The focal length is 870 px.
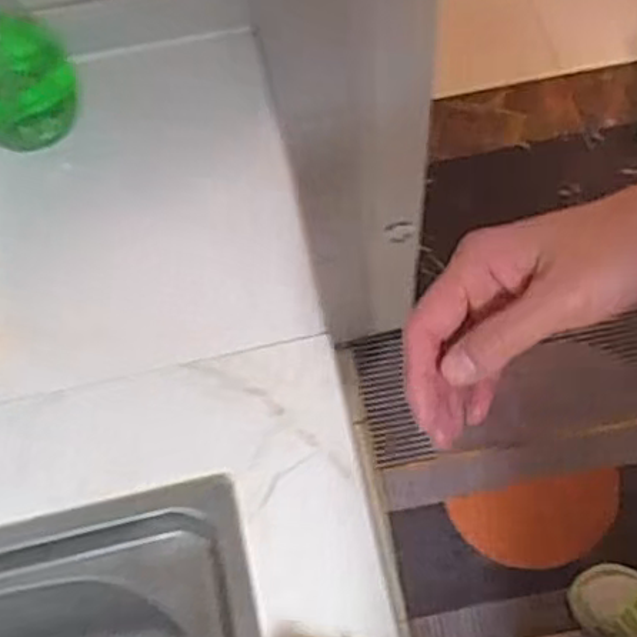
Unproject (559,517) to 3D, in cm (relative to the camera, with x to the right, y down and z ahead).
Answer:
(34.6, 28.5, 122.8)

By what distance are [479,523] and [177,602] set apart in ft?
2.457

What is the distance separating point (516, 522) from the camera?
1.226m

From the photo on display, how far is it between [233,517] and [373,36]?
0.446m

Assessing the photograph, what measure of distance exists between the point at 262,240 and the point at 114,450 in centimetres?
18.1

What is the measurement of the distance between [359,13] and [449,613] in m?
0.815

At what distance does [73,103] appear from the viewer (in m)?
0.666

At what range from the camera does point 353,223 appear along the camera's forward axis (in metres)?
1.045

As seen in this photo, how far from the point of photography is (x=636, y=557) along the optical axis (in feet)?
3.926

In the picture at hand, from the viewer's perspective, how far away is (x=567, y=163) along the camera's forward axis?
55.49 inches

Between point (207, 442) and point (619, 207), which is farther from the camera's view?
point (207, 442)

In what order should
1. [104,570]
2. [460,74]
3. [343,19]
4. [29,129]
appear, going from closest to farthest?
[104,570] → [29,129] → [343,19] → [460,74]

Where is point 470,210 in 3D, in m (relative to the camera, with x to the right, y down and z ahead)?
(0.257, -0.181, 1.450)

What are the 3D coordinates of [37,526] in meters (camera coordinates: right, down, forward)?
(-0.177, 0.132, 0.570)

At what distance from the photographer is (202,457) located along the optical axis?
579 mm

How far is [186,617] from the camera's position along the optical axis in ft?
1.820

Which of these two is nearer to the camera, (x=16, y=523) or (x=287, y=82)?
(x=16, y=523)

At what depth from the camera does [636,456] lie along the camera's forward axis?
1.239m

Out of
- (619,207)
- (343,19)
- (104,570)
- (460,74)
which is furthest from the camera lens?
(460,74)

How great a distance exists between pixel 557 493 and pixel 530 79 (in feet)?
2.284

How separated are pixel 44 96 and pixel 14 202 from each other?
0.080m

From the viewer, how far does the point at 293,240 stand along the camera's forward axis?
2.096ft

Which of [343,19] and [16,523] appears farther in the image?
[343,19]
